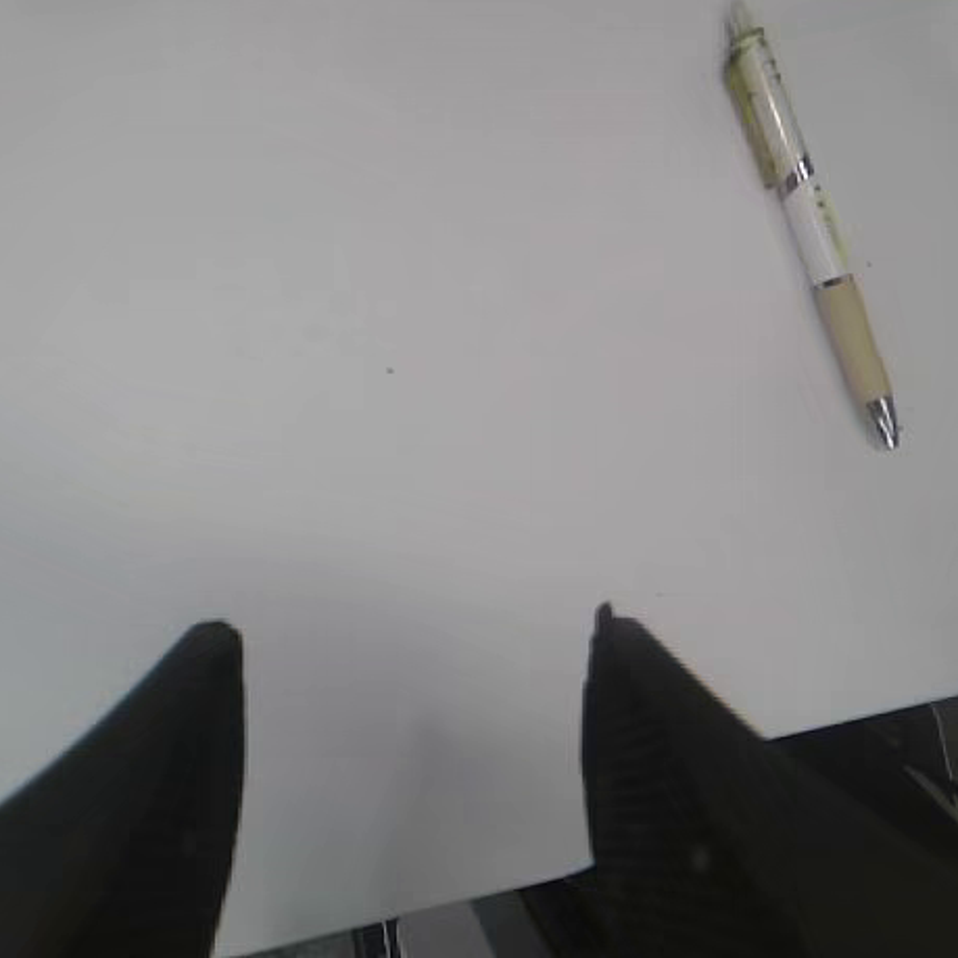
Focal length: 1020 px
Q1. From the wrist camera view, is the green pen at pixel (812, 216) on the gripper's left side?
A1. No

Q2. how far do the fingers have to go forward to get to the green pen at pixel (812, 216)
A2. About 0.222 m

